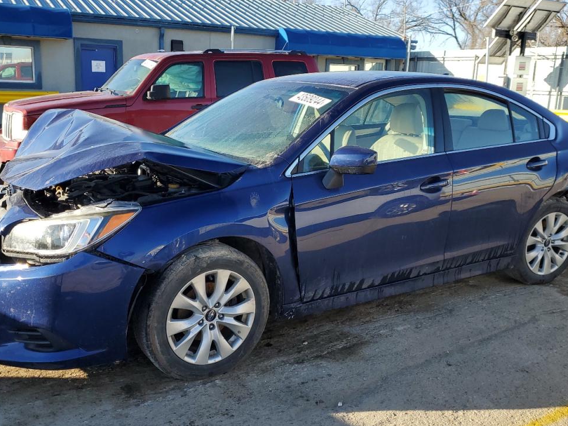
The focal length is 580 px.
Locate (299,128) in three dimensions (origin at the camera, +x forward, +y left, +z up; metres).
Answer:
(3.82, -0.10, 0.56)

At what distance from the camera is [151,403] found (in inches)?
121

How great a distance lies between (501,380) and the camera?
3.43 meters

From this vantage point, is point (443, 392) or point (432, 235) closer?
point (443, 392)

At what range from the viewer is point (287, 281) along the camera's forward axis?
11.6ft

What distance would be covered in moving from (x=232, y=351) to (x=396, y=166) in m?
1.64

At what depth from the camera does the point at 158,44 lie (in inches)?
748

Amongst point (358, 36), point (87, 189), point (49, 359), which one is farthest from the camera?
point (358, 36)

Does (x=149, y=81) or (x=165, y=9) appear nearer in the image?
(x=149, y=81)

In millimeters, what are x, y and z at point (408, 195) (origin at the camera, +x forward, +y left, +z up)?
(3906, -828, 120)

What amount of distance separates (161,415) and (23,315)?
861 mm

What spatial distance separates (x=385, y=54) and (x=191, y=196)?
833 inches

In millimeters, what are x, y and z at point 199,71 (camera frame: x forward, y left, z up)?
(8298, 1204, 2024)

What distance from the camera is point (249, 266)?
10.9 feet

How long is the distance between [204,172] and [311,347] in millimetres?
1347

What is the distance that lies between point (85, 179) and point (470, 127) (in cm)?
282

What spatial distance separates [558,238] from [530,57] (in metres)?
16.1

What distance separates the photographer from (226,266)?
10.6 feet

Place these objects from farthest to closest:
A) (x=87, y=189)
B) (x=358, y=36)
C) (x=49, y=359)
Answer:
(x=358, y=36) → (x=87, y=189) → (x=49, y=359)

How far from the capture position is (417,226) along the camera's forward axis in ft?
13.0

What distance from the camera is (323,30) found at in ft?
72.5

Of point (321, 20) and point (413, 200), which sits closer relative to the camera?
point (413, 200)

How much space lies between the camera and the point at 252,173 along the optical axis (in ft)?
11.3
